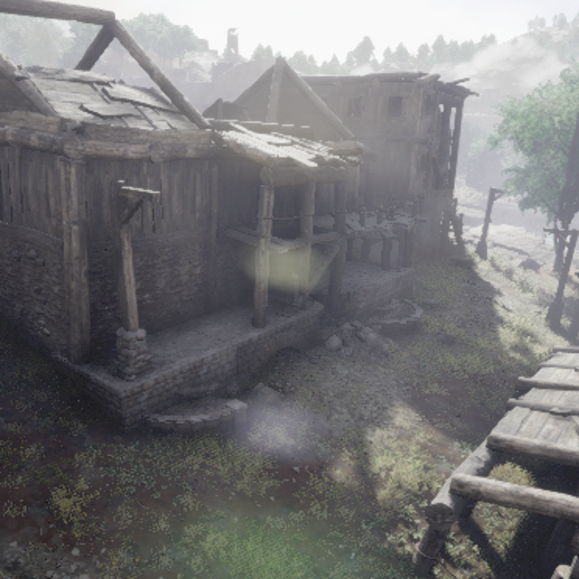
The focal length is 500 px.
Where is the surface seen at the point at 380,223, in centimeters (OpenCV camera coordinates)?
(392, -275, 2190)

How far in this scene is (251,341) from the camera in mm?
15192

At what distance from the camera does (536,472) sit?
14.0m

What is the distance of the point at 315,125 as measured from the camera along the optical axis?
23972 millimetres

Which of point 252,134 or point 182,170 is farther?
point 252,134

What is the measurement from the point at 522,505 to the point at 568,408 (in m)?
4.73

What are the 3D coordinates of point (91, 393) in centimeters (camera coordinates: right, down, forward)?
(-515, 272, 1265)

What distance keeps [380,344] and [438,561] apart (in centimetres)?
981

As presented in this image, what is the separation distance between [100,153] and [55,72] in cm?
269

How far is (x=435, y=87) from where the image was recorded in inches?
1077

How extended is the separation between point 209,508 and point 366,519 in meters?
3.65

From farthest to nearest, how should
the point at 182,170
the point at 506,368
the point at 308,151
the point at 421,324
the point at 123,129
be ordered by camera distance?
1. the point at 421,324
2. the point at 506,368
3. the point at 308,151
4. the point at 182,170
5. the point at 123,129

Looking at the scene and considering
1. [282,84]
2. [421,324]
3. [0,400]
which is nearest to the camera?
[0,400]

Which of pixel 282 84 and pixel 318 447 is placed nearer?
pixel 318 447

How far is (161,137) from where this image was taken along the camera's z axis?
1434cm

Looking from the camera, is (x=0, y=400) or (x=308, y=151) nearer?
(x=0, y=400)

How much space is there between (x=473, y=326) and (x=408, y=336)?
4.39 m

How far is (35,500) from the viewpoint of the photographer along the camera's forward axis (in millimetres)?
9725

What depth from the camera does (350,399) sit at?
607 inches

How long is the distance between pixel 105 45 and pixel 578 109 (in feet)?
95.0

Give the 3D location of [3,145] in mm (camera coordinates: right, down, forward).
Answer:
(-7620, -3776, 13594)

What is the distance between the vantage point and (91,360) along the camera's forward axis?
1352cm

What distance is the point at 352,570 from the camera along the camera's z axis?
9.74 metres
